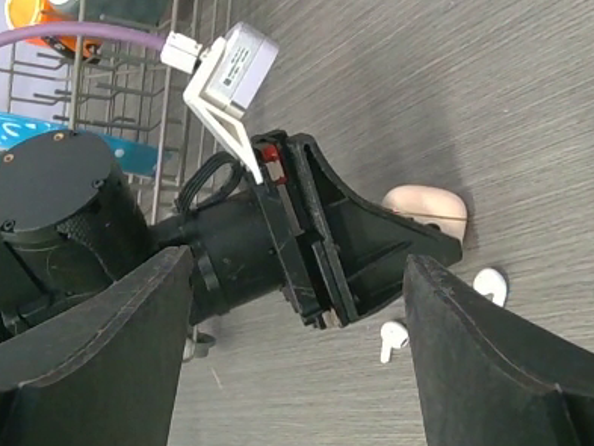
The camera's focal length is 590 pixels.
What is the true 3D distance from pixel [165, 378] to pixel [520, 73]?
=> Approximately 0.277 metres.
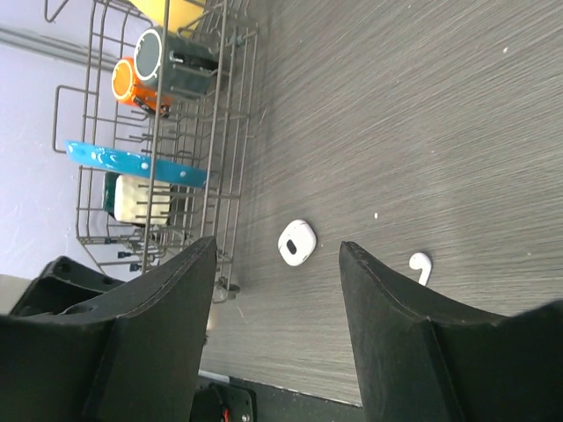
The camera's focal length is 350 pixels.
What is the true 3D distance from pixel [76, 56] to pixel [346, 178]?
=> Approximately 0.774 metres.
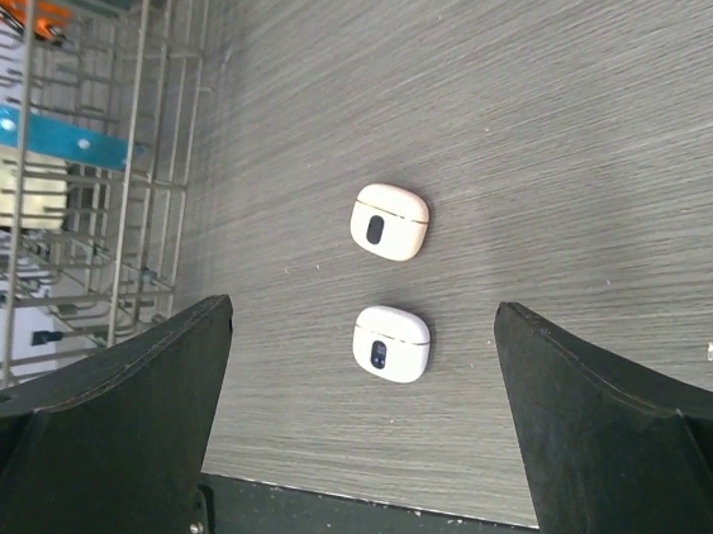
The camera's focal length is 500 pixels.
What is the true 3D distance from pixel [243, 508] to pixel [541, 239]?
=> Approximately 0.345 metres.
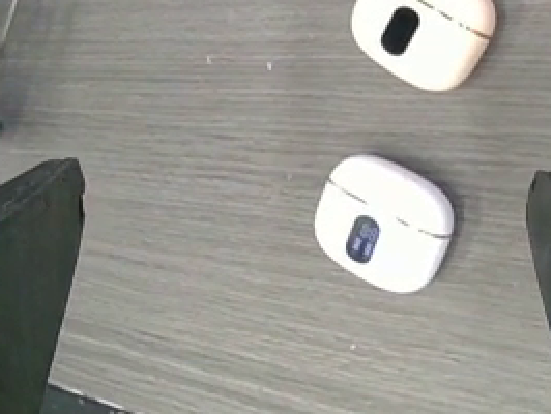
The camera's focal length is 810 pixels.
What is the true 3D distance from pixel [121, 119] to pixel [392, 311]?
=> Approximately 0.168 metres.
